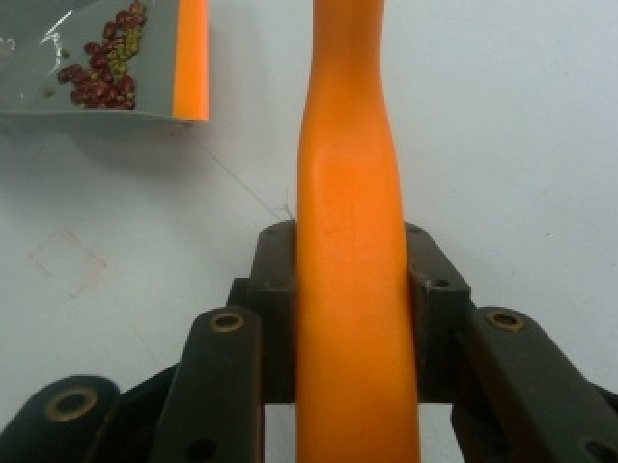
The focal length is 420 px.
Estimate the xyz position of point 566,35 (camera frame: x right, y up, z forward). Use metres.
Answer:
(0.177, 0.134, 0.288)

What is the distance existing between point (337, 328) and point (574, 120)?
0.794 feet

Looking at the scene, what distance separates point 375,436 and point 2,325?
0.22 metres

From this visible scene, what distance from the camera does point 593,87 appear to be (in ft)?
0.85

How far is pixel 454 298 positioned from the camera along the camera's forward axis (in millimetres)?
75

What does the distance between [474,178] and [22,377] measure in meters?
0.25

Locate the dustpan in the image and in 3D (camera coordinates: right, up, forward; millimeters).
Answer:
(18, 58), at (-196, 117, 278)

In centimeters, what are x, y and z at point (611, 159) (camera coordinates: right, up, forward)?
(16.6, 4.0, 23.1)

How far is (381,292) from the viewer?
0.08 metres

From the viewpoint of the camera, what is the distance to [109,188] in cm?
25.1

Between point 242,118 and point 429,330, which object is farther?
point 242,118

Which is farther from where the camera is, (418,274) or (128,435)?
(418,274)

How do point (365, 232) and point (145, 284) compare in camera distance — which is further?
point (145, 284)

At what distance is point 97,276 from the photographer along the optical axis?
21.9 centimetres

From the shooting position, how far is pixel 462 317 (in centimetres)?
7.6

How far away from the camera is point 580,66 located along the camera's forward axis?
0.890 feet

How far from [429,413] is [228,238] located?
12.8cm

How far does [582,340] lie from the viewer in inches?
7.20
